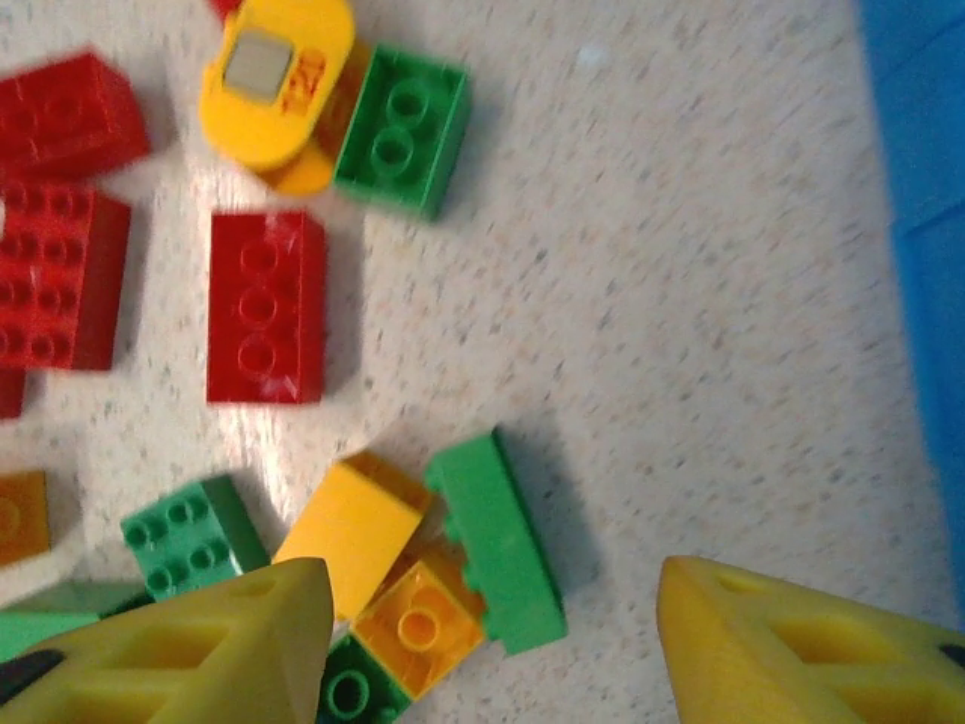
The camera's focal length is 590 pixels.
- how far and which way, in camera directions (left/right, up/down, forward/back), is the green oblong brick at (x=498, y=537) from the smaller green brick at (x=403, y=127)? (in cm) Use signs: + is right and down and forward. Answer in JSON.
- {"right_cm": 3.0, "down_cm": 12.6, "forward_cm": -1.4}
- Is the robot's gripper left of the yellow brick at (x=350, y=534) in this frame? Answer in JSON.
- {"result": false}
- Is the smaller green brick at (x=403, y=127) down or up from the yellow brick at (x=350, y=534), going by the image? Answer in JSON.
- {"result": "up"}
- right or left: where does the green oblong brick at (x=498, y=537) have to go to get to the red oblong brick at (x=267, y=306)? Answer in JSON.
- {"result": "left"}
